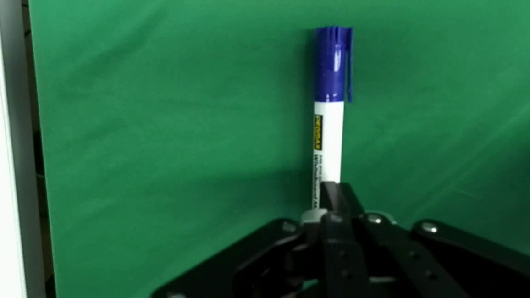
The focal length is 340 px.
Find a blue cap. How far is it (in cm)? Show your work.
Location: (333, 35)
Opposite edges: (333, 101), (334, 26)
Size in pixels = sqrt((334 - 333)^2 + (101 - 26)^2) = 75 px
Real size: about 3.6 cm
Distance from the camera = focal length * real size / size in pixels = 340 * 3.6 / 75 = 16.3 cm
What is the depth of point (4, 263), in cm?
22.6
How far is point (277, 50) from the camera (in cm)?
17.8
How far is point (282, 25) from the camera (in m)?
0.175
